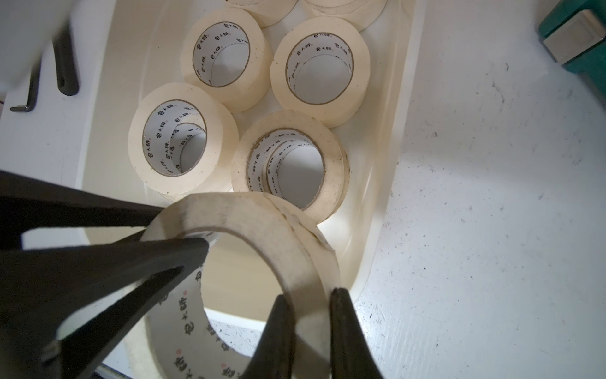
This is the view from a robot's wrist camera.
To grasp the shallow white plastic tub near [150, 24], the jaws have to slide left.
Straight-line range from the fingertips to the roll near [325, 36]: 266 mm.
The shallow white plastic tub is at a depth of 278 mm.
